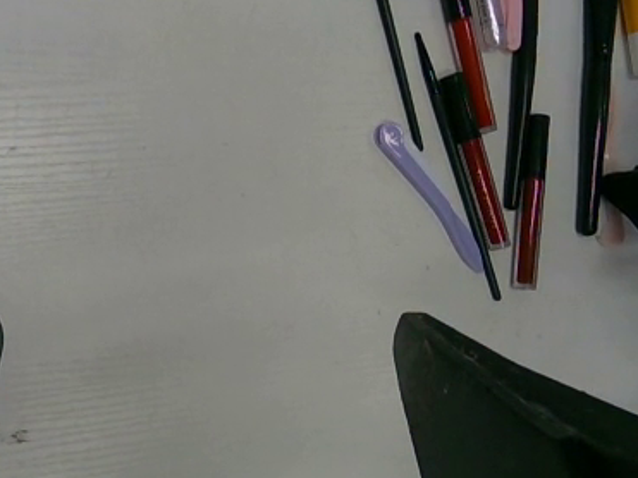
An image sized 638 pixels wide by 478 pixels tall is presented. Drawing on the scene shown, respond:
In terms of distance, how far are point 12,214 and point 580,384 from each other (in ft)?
1.150

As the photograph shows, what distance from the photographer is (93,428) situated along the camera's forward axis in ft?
0.987

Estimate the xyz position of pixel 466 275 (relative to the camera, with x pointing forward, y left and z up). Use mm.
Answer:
(401, -83, -21)

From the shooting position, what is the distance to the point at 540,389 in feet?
0.335

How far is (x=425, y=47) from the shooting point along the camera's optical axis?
0.386m

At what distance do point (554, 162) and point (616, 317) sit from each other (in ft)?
0.358

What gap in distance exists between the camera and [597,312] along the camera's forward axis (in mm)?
448

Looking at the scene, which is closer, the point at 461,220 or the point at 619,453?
the point at 619,453

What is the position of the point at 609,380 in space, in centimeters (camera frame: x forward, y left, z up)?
(45.3, -18.2, -9.0)

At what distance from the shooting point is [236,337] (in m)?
0.334

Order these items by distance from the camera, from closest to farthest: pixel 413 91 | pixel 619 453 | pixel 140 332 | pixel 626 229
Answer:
pixel 619 453, pixel 140 332, pixel 413 91, pixel 626 229

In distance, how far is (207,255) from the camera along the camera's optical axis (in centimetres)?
32.7

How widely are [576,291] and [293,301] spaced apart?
0.635 ft

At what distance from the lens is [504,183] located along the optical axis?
412mm

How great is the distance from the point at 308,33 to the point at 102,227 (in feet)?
0.484

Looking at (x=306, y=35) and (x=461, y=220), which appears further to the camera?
(x=461, y=220)

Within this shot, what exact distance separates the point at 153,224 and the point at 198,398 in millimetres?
88

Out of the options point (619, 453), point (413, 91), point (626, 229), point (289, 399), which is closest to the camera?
point (619, 453)

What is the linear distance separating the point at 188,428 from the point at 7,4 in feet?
0.705

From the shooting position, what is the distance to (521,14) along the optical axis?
0.411 m

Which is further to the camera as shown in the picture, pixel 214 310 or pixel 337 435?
pixel 337 435

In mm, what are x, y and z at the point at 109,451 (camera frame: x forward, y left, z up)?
(304, 99, -100)

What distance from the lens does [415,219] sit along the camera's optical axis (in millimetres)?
384
